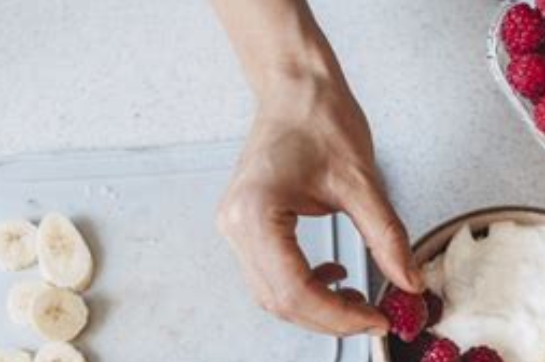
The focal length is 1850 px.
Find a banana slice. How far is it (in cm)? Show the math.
Location: (63, 253)
Edges: (48, 214), (78, 289)
Size in the image = √((78 - 48)² + (289 - 214)²) = 81 px
Real size ≈ 4.1 cm
Distance from the camera = focal length · real size / size in the image = 1850 · 4.1 / 81 = 93.6 cm
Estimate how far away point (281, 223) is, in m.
0.818
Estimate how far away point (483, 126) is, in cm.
98.5
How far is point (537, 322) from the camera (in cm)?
90.0
